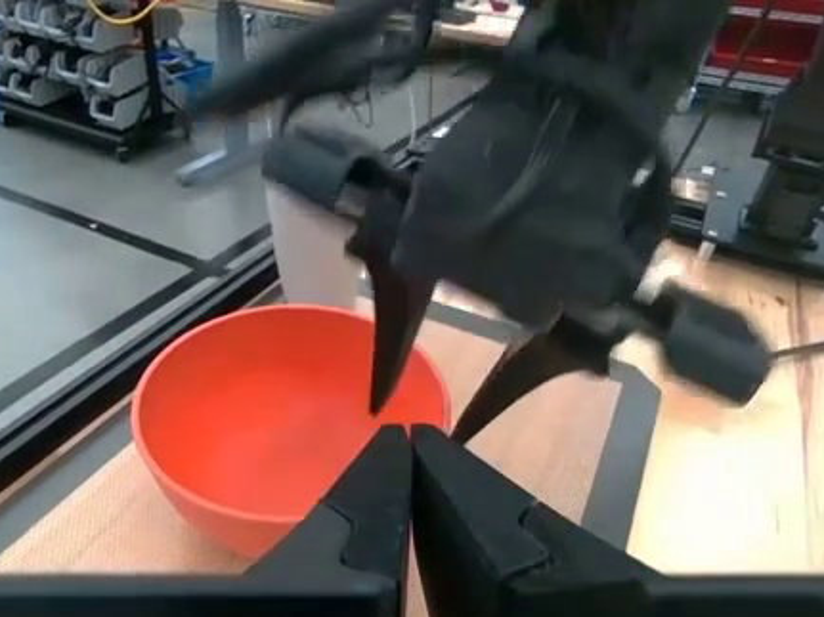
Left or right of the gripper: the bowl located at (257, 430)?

Aligning the TCP with the bowl located at (257, 430) requires a shift to the left.

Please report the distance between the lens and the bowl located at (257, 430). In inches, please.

Looking through the camera, the bowl located at (257, 430) is about 13.8 in away.

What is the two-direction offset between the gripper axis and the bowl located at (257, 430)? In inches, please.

Aligning the claw with the bowl located at (257, 430) in the gripper frame takes 2.6 in left and 4.2 in down.

